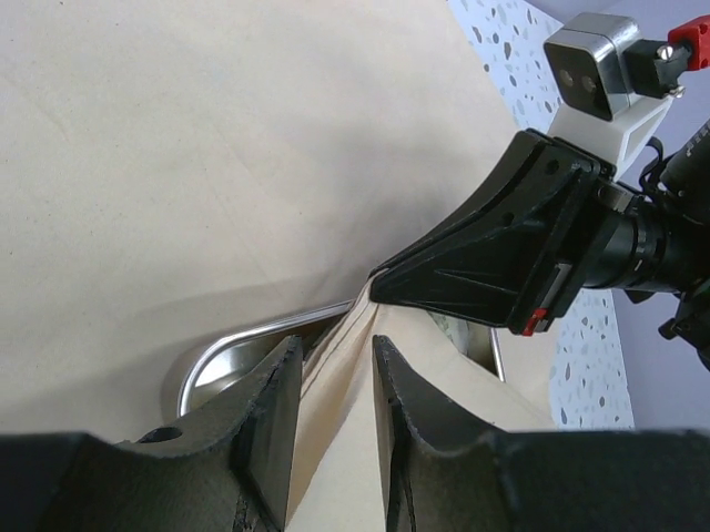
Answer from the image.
What's the distance from my viewpoint to point (406, 98)?
(A) 66.4 cm
(B) 19.2 cm
(C) 10.3 cm
(D) 35.7 cm
(D)
Checking: how far is point (254, 221) from my camera right now?
(A) 24.8 cm
(B) 13.7 cm
(C) 80.9 cm
(D) 44.8 cm
(A)
Need depth of point (616, 38) from the camera.
(A) 18.5 cm
(B) 9.1 cm
(A)
